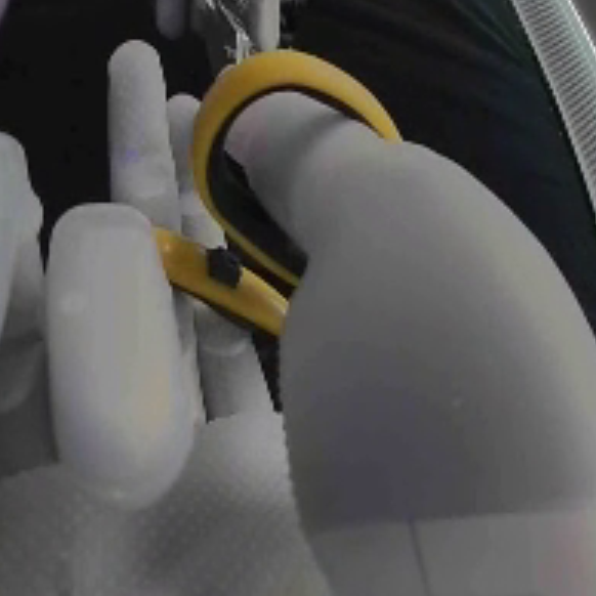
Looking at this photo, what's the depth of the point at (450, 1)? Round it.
About 48in

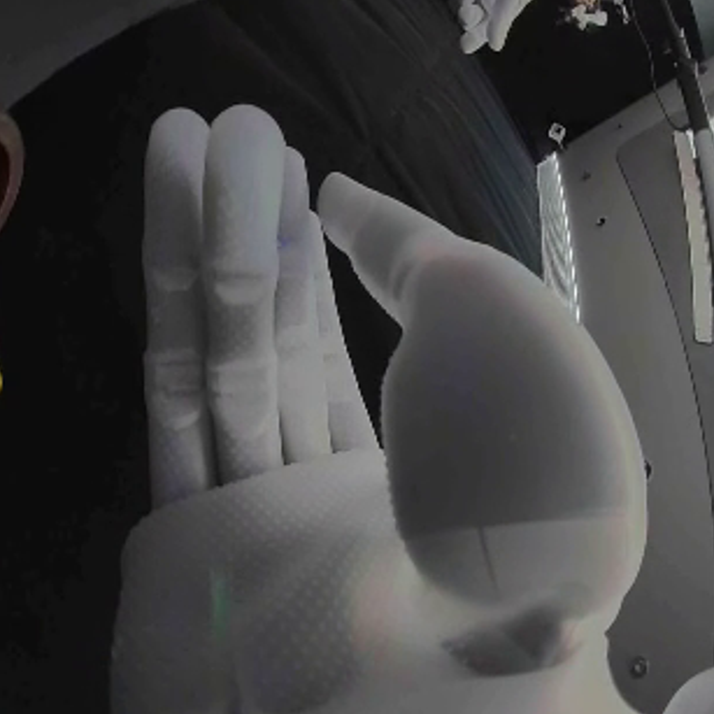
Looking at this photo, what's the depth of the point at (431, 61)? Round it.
About 51in

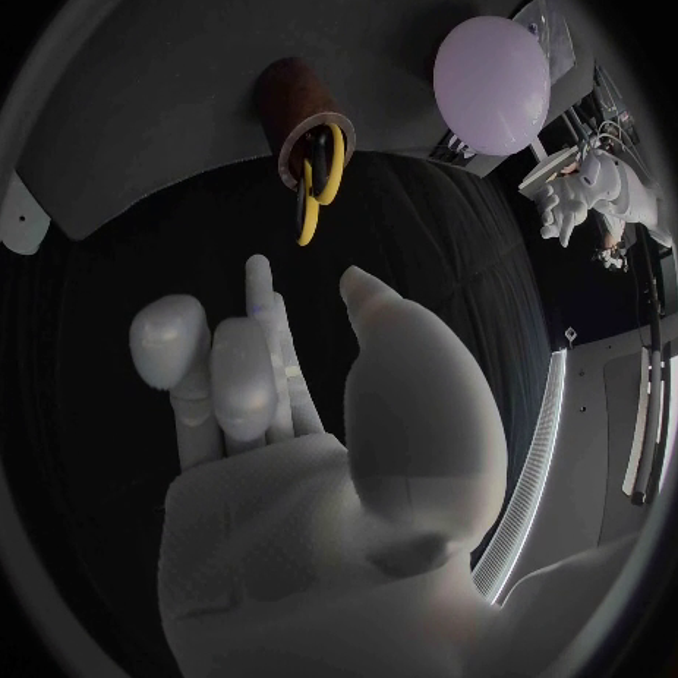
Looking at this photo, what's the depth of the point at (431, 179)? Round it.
About 38in

